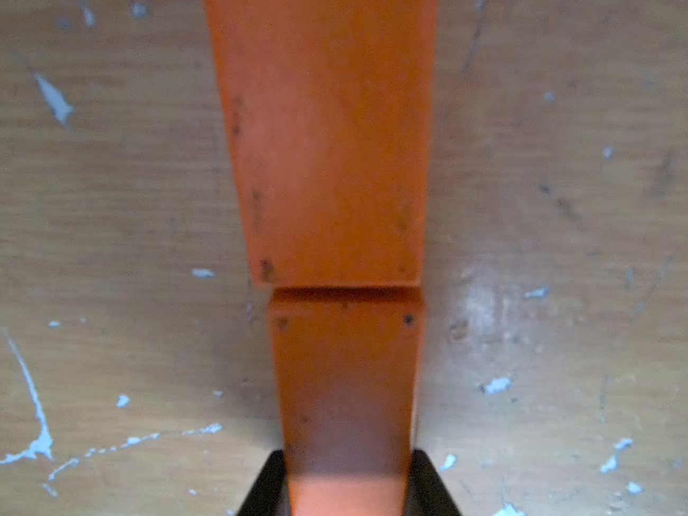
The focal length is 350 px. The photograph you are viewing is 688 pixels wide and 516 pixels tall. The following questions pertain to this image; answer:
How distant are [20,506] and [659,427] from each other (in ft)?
0.637

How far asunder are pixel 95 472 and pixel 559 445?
0.135 m

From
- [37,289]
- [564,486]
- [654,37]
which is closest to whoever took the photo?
[654,37]

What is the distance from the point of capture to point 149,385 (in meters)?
0.090

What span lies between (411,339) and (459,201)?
0.090 ft

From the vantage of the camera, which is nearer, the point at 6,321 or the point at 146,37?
the point at 146,37

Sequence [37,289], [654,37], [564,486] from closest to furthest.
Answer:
[654,37], [37,289], [564,486]

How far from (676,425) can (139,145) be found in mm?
137

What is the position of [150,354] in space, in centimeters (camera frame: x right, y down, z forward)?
(-4.7, 2.2, 8.5)

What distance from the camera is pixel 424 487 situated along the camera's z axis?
0.078 meters

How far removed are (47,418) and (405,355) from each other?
0.100m

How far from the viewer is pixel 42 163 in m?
0.066

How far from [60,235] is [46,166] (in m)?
0.013

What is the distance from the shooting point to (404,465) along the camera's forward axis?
3.42 inches

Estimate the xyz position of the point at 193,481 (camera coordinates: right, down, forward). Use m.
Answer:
(-0.046, 0.064, 0.107)

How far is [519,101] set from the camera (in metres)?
0.059

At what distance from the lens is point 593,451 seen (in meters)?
0.094

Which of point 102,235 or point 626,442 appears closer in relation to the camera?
point 102,235

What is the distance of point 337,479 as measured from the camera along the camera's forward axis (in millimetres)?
87

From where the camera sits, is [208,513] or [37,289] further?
[208,513]

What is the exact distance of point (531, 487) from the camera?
10.2 cm

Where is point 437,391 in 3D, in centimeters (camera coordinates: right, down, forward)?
(2.3, 3.1, 8.7)

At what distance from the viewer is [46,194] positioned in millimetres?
69
